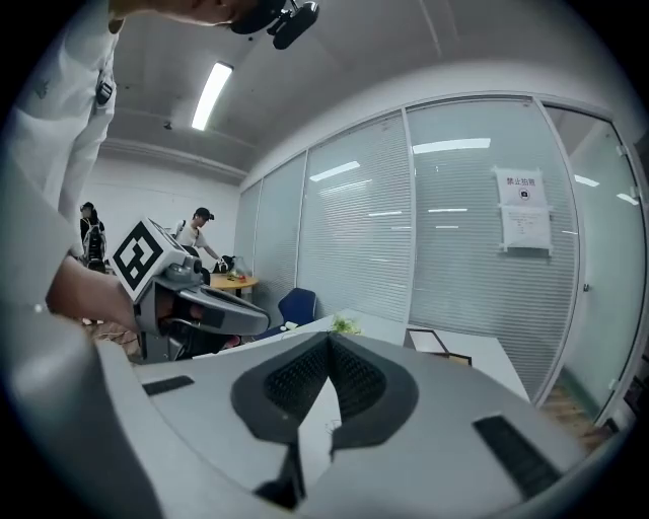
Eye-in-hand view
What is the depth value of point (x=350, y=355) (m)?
Roughly 0.077 m.
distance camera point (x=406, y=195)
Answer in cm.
Roughly 91.2 cm.
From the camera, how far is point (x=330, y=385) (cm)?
Roughly 38.0 cm.
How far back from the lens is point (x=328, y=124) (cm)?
Roughly 138.3 cm.
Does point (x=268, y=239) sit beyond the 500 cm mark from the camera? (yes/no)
No.
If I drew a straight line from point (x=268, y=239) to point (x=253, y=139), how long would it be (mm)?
Roughly 2165 mm.
